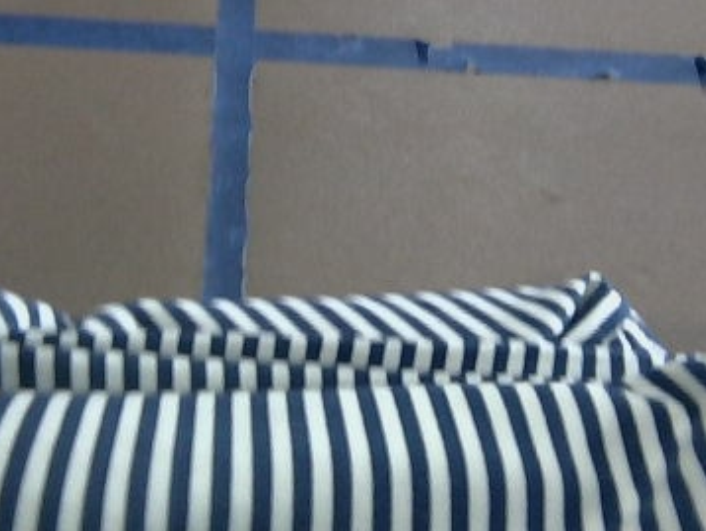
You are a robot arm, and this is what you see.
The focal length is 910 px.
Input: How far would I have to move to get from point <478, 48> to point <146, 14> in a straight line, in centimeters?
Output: about 8.8 centimeters
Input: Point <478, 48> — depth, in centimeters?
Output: about 24.4 centimeters
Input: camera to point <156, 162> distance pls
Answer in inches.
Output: about 8.4 inches
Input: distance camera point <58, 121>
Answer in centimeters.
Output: about 21.6 centimeters
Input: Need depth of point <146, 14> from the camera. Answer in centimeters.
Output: about 23.4 centimeters
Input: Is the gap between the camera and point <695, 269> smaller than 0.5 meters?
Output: yep
